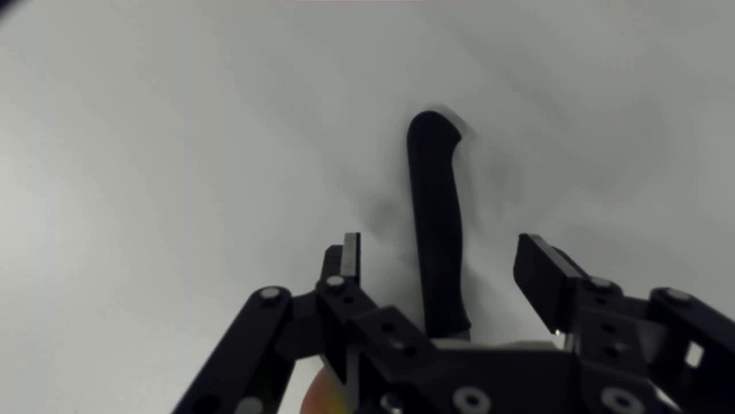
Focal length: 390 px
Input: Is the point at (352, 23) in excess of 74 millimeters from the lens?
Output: Yes.
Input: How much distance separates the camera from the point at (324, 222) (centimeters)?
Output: 18.6 centimeters.
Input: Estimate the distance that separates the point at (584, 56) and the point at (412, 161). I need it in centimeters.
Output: 9.2 centimeters.
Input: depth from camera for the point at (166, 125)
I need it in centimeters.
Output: 18.8 centimeters.
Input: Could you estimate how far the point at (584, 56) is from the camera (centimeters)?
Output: 17.8 centimeters.
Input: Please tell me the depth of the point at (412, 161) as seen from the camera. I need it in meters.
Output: 0.176 meters.
